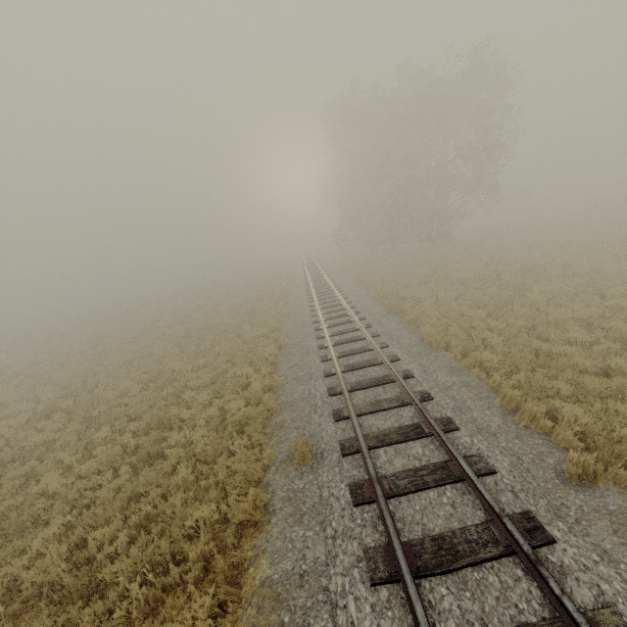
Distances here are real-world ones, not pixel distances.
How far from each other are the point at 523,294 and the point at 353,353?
9545 mm

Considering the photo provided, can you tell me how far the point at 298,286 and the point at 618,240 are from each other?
22.6m

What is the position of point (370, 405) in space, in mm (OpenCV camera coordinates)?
(1450, 2318, 7934)

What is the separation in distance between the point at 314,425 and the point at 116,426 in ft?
24.3

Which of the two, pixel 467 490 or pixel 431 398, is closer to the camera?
pixel 467 490

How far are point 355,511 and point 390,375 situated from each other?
14.7 ft

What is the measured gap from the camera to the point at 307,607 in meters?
4.16

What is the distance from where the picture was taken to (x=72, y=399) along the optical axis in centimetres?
1350

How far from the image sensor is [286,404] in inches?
368

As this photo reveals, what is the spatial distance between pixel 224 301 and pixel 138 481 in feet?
76.7

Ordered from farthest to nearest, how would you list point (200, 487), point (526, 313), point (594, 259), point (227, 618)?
point (594, 259), point (526, 313), point (200, 487), point (227, 618)

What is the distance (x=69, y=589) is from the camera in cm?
522

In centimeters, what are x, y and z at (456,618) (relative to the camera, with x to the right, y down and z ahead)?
(164, 351, 361)

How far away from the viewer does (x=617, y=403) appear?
21.9 ft

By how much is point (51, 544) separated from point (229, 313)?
62.4 feet

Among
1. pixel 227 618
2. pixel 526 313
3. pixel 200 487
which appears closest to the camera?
pixel 227 618

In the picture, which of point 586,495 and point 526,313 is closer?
point 586,495

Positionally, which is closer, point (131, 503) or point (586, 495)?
point (586, 495)

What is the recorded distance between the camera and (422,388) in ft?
27.1

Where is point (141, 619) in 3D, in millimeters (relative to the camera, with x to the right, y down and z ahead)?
(-2674, 4761, 4875)
